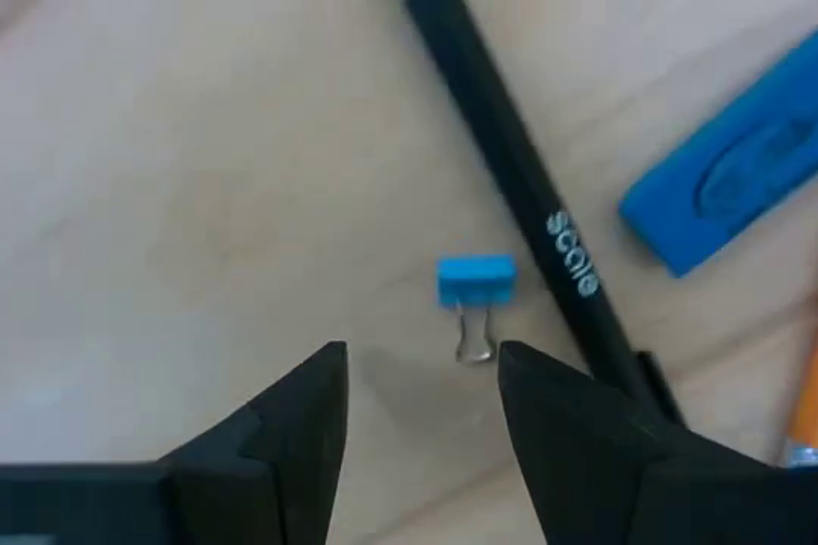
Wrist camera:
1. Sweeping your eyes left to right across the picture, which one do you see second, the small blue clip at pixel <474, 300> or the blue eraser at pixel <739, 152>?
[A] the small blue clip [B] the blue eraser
[B]
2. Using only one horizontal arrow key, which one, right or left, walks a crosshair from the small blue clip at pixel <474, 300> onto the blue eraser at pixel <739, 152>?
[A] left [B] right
[B]
